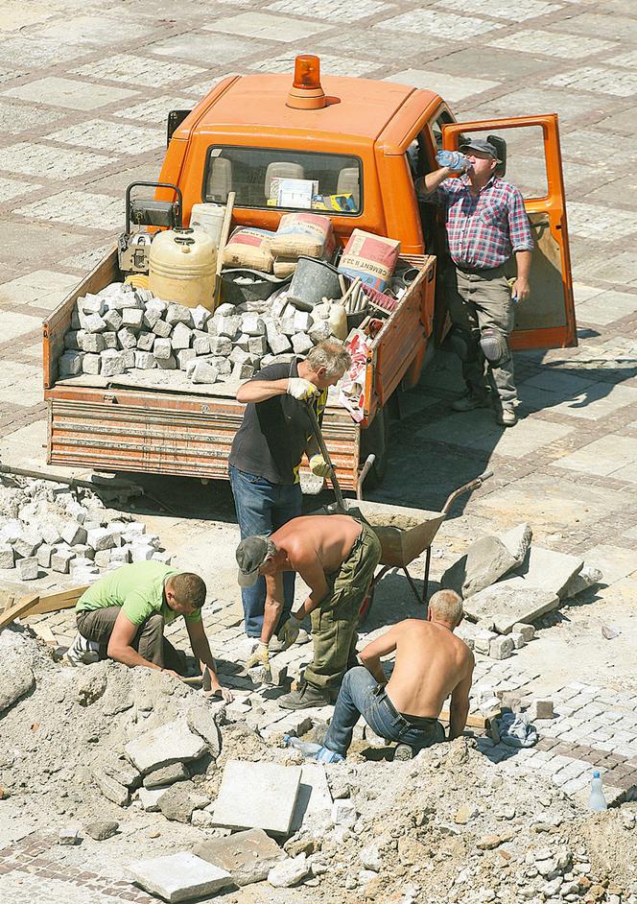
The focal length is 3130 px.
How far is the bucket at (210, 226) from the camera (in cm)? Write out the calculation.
Opposite edges: (217, 204), (217, 248)
Physical span ≈ 33.6 cm
Span in the image = 248 - 204 = 44 px
Distance from the camera = focal length * physical span / span in the image = 3130 * 33.6 / 44 = 2390.2 cm
